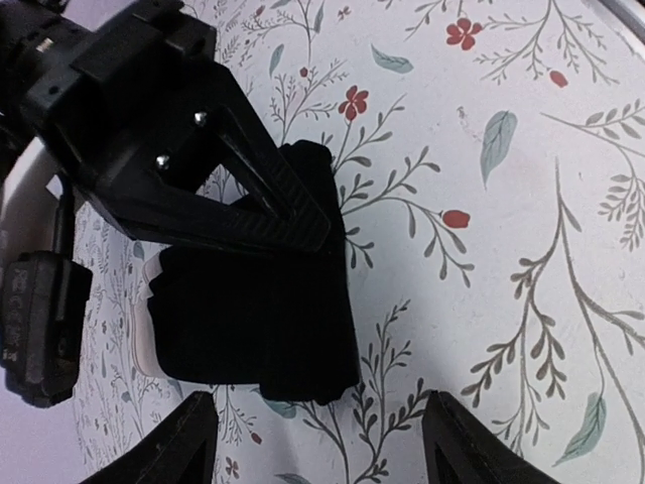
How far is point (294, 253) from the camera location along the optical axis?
5.01 inches

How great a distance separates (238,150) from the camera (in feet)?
0.42

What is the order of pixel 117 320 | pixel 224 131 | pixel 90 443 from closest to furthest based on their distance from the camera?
pixel 224 131, pixel 117 320, pixel 90 443

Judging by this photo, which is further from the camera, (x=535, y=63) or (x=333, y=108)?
(x=333, y=108)

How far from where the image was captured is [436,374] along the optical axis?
0.11 metres

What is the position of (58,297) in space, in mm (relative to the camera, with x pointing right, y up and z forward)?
(-90, -21, 94)

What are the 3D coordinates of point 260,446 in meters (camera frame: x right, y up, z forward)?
(-0.032, -0.112, 0.159)

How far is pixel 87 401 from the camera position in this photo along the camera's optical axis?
360 millimetres

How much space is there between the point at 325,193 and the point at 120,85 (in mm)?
92

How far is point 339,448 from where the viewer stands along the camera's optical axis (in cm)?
13.2

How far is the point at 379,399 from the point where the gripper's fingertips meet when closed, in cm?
4.2

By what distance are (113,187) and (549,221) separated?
14.3cm

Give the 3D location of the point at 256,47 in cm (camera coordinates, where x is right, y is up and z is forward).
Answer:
(-4.6, 13.8, 22.3)

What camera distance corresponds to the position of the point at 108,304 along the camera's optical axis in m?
0.32

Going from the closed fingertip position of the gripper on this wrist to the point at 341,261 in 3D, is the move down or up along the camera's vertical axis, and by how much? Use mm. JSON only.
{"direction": "up", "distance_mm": 42}

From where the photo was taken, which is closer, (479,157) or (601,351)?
(601,351)

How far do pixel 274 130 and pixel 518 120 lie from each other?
132mm

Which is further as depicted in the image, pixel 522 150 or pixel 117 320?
pixel 117 320

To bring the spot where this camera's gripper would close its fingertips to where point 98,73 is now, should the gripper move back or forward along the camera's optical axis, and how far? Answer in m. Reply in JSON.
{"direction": "back", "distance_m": 0.018}

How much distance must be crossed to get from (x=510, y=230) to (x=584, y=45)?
0.272 ft

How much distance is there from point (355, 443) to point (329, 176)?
4.65 inches

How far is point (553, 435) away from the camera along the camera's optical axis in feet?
0.27

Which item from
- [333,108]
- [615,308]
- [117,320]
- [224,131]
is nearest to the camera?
[615,308]

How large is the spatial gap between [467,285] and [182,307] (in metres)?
0.17

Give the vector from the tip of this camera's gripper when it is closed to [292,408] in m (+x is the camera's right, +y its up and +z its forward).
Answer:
(-0.013, -0.031, 0.057)

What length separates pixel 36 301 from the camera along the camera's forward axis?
8.5cm

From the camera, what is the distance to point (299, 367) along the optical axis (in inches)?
4.62
